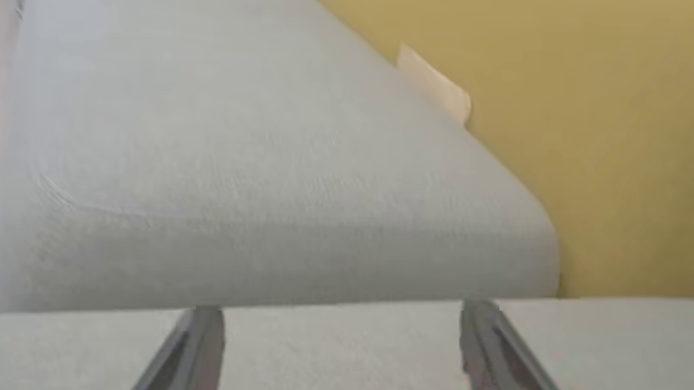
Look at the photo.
Estimate the distance between the camera and the yellow backrest at pixel (617, 65). around 0.71 m
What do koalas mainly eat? Eucalyptus leaves
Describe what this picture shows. A grey padded surface with rounded edges, like a cushion, sits against a yellow panel with a pale flat piece sticking up between them, and two gripper tips show at the bottom.
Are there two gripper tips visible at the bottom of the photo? Yes, there are two.
